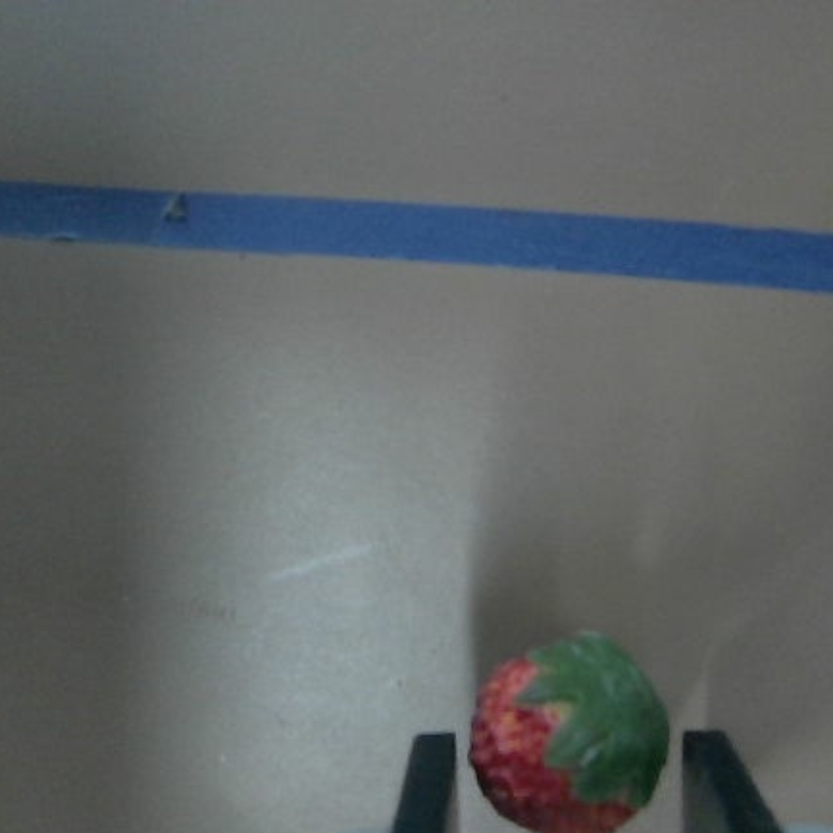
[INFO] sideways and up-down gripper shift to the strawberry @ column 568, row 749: 0.002 m to the left and 0.016 m up
